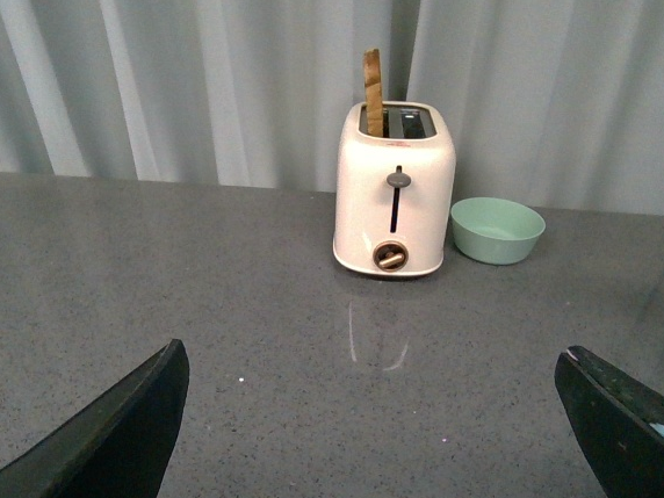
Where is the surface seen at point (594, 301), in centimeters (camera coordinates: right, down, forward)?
(30.5, 6.1, 53.5)

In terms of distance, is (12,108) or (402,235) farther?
(12,108)

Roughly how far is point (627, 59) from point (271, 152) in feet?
1.744

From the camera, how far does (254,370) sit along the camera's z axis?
42.8 centimetres

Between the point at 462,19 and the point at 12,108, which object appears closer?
the point at 462,19

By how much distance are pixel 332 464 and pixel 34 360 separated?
0.305 metres

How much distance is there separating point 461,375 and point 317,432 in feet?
0.486

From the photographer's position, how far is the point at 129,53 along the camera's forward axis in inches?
27.02

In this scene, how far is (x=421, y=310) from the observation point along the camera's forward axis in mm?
513

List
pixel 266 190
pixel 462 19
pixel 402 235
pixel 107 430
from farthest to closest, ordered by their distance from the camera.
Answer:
pixel 266 190, pixel 462 19, pixel 402 235, pixel 107 430

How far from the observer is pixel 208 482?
0.331 m

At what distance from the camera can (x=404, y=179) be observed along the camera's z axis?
0.461 meters

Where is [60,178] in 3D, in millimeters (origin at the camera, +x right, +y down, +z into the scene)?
(-495, -129, 838)

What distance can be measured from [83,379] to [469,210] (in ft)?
1.710

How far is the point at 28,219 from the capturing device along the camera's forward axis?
69.0 cm

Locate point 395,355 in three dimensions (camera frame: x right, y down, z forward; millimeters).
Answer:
(62, 104, 451)

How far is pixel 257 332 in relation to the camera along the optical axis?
0.476 m

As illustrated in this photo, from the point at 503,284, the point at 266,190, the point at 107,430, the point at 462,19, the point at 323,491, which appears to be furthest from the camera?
the point at 266,190

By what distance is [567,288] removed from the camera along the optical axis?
1.828ft

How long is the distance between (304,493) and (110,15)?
67.3cm

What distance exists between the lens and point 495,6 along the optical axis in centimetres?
62.1

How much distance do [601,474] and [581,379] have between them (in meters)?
0.017
